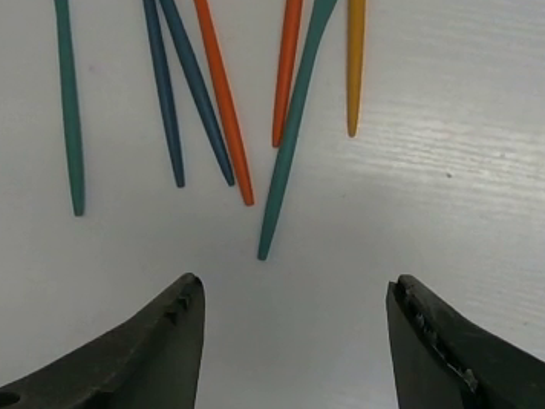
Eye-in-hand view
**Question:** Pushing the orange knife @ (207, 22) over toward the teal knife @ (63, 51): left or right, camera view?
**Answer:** left

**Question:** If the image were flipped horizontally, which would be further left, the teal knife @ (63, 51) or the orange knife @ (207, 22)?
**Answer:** the orange knife

